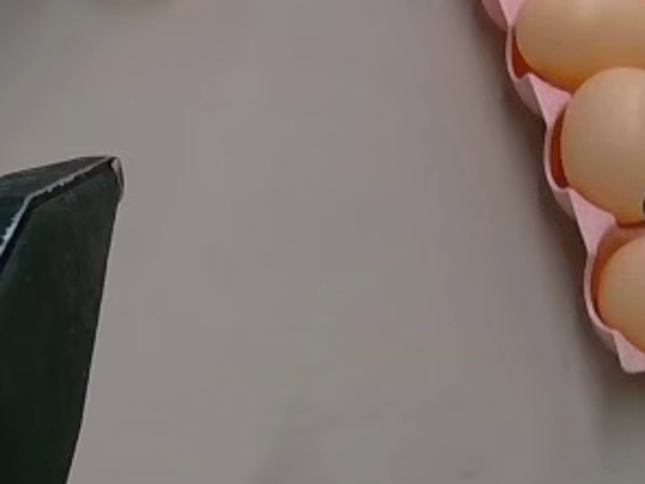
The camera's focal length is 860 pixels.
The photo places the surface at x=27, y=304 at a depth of 72 mm.
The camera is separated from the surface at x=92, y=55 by 297 mm.
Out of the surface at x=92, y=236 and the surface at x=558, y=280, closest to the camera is the surface at x=92, y=236.
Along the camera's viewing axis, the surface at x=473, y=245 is 283 mm out.
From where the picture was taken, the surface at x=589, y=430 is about 253 mm away.
